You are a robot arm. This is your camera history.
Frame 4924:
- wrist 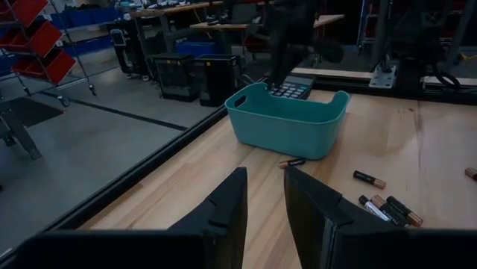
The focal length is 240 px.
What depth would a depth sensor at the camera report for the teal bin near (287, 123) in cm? The teal bin near (287, 123) sits about 37.4 cm away.
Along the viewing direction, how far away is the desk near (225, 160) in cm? It's about 42.9 cm away.
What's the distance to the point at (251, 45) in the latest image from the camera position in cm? 356.6 cm, roughly.
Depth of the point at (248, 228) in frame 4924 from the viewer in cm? Depth: 30.1 cm.
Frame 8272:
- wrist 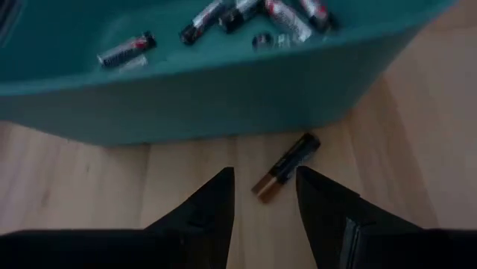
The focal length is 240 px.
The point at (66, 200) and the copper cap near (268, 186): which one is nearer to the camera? Looks like the copper cap near (268, 186).
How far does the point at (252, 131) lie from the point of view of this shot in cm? 13.2 cm from the camera.
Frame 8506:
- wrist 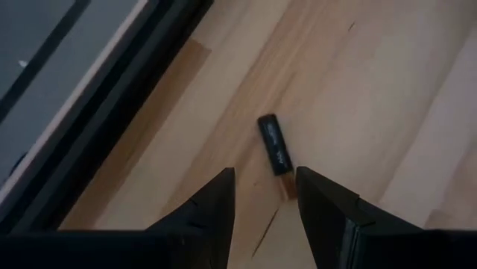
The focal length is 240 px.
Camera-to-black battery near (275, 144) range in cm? The black battery near (275, 144) sits about 11.9 cm away.
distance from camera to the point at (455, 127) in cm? The point at (455, 127) sits about 11.7 cm away.
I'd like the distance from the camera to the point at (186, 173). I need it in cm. Depth: 12.5 cm.
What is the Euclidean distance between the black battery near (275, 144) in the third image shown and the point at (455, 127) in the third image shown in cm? Just about 8.9 cm.
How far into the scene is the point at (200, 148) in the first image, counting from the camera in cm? Depth: 46.9 cm.
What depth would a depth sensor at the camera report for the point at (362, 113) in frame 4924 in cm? Its depth is about 52.6 cm.
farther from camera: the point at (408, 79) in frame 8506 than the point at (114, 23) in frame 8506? no
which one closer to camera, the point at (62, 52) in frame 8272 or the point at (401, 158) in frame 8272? That would be the point at (401, 158) in frame 8272.
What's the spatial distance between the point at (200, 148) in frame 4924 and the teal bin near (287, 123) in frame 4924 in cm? Best guess: 18.2 cm.
